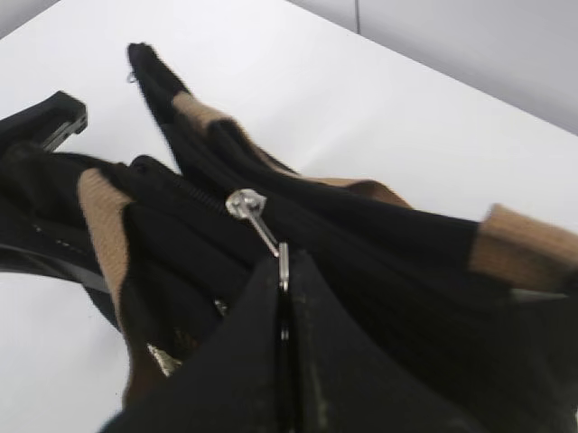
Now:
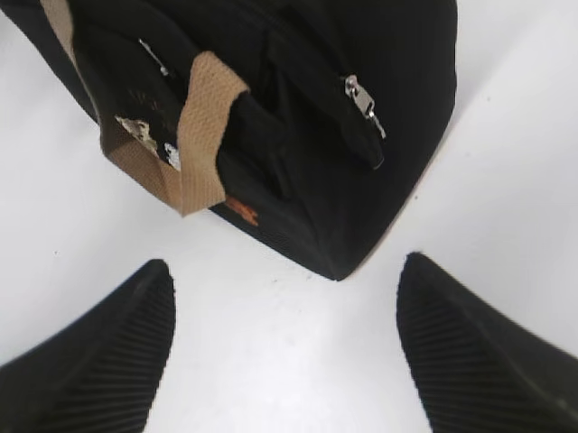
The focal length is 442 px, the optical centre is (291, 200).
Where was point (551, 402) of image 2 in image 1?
on the gripper
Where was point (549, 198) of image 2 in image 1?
out of view
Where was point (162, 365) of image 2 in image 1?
on the gripper
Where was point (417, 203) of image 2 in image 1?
out of view
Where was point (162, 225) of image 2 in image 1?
out of view
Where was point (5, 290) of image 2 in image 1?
out of view
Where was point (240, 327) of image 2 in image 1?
out of view
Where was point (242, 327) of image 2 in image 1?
out of view
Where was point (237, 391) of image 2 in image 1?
out of view
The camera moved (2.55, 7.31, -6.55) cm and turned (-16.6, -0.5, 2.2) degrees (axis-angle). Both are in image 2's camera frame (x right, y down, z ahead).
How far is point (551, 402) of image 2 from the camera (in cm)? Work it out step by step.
Match in image 1: it moves with the camera, so can't triangulate
Depth by eye ≈ 5.9 cm
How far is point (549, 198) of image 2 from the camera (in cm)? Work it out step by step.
Match in image 1: out of view, so can't triangulate
Depth by eye ≈ 32.1 cm
